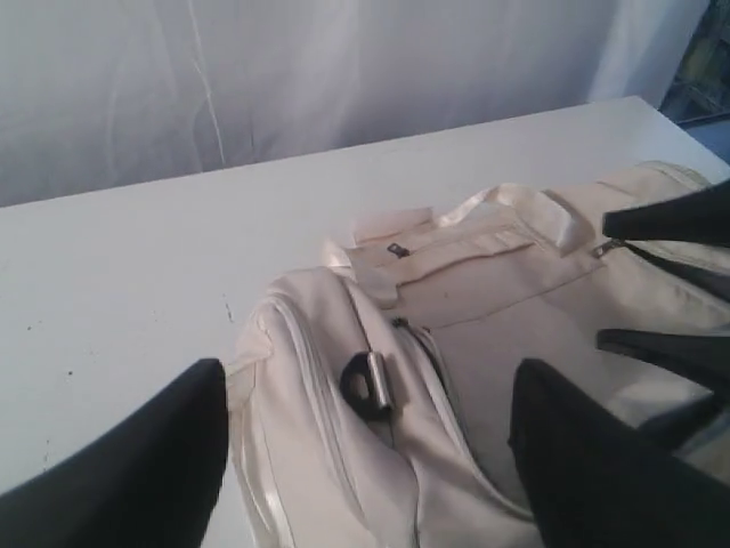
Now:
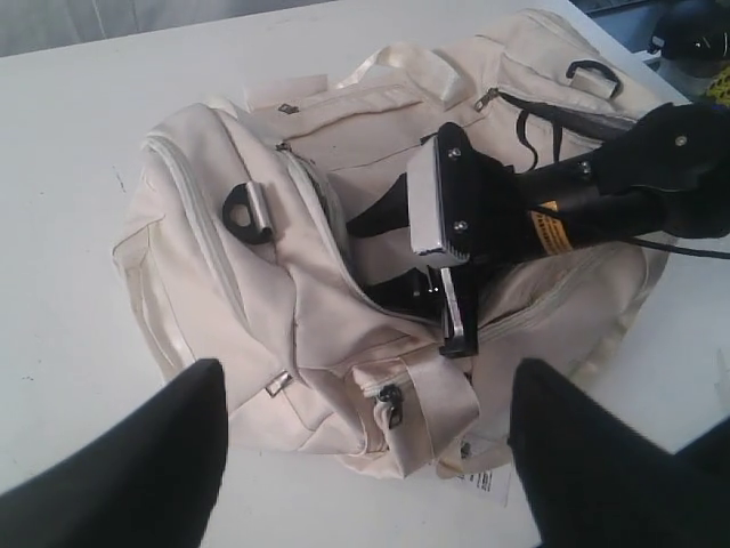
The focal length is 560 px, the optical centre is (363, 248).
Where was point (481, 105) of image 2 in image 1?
[602, 252]
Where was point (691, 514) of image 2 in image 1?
on the gripper
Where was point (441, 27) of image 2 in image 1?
[549, 159]
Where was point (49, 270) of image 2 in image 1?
hidden
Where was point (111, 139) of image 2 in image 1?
[223, 269]
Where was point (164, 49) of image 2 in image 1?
[278, 178]
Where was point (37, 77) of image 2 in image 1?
[161, 203]
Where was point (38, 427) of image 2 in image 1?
out of view
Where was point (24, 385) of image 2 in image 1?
hidden
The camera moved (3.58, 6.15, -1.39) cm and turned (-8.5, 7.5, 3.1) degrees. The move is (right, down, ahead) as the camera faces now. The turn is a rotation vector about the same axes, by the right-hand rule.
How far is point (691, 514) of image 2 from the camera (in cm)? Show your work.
Match in image 1: it moves with the camera, so can't triangulate
Estimated depth: about 6.5 cm
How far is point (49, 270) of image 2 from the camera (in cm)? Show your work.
Match in image 1: hidden, so can't triangulate
Estimated depth: about 52.5 cm
